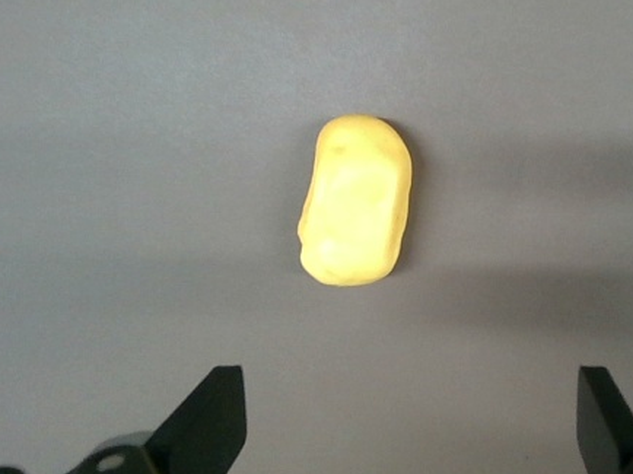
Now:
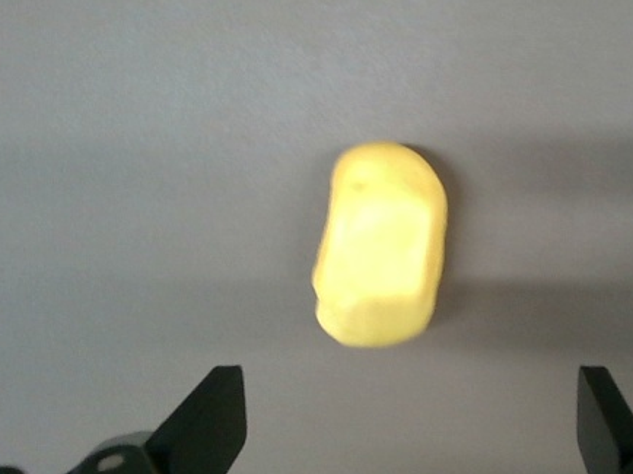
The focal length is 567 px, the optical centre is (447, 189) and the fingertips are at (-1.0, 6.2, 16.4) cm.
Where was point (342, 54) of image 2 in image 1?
[327, 39]
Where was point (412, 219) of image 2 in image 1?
[382, 178]
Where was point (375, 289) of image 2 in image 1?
[351, 236]
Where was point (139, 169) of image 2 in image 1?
[145, 137]
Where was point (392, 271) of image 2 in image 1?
[365, 220]
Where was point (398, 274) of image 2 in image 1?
[370, 224]
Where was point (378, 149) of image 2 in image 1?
[356, 119]
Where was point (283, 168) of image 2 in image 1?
[273, 135]
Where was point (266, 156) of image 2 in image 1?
[259, 125]
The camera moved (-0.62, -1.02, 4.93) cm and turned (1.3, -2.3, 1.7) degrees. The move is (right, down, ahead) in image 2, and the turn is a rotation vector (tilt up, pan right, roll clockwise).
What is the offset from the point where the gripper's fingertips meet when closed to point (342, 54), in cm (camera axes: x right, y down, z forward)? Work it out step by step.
In image 1: (327, 39)
Lens distortion: small
Corrected for the turn = (327, 39) rotated by (-1.3, 2.3, -1.7) degrees = (347, 57)
Parallax in x = 347 - 342 = 5 px, too small to triangulate
Depth by eye ≈ 27.0 cm
Right of the camera = (x - centre x) * depth / focal length = (342 - 447) * 27.0 / 567 = -5.0 cm
Down from the camera = (y - centre y) * depth / focal length = (54 - 189) * 27.0 / 567 = -6.4 cm
Offset = (right, down, depth) - fingertips = (-5.0, -6.4, 27.0) - (-1.0, 6.2, 16.4) = (-4.0, -12.6, 10.6) cm
Would closing now pinch that exact spot? no
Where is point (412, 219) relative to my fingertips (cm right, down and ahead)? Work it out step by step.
In image 1: (382, 178)
Lens distortion: small
Corrected for the turn = (382, 178) rotated by (-1.3, 2.3, -1.7) degrees = (405, 192)
Parallax in y = 192 - 219 = -27 px
Pixels from centre = 192 - 189 = 3 px
Depth = (focal length * move down - pixels from centre * move ahead) / parallax = (567 * (-1.02) - 3 * 4.93) / (-27) = (-578.34 - 14.79) / (-27) = -593.13 / (-27) = 22.0 cm
Right of the camera = (x - centre x) * depth / focal length = (412 - 447) * 22.0 / 567 = -1.4 cm
Down from the camera = (y - centre y) * depth / focal length = (219 - 189) * 22.0 / 567 = 1.2 cm
Offset = (right, down, depth) - fingertips = (-1.4, 1.2, 22.0) - (-1.0, 6.2, 16.4) = (-0.4, -5.0, 5.6) cm
Would closing now pinch that exact spot? no
